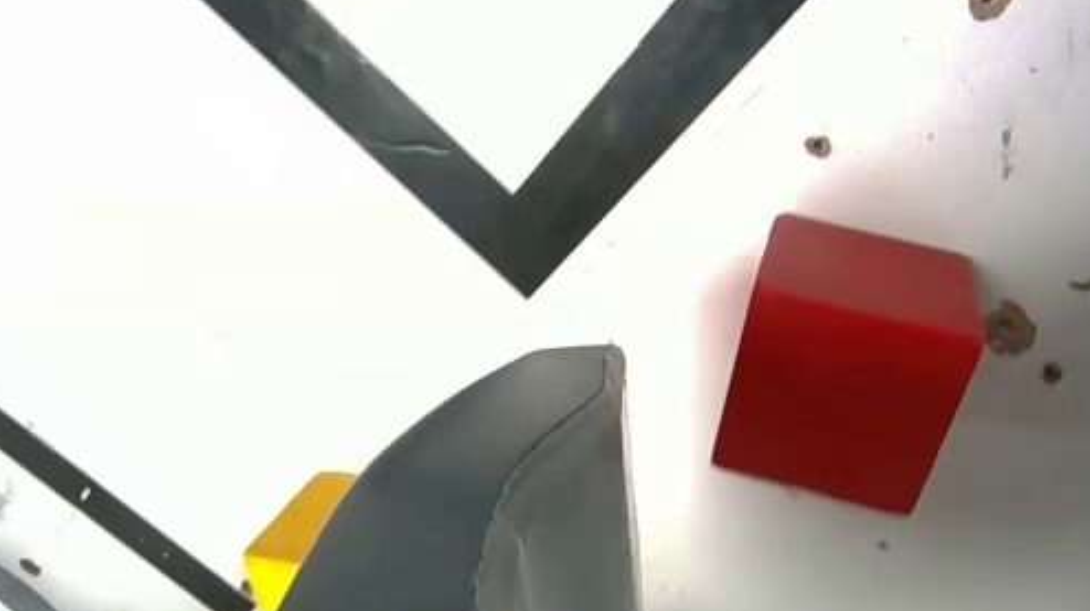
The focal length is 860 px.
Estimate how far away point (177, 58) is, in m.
0.199
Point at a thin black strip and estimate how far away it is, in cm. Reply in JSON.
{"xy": [69, 481], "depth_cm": 29.4}
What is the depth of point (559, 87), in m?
0.179
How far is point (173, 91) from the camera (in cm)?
20.4
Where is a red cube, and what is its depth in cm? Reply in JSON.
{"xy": [846, 360], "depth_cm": 15.1}
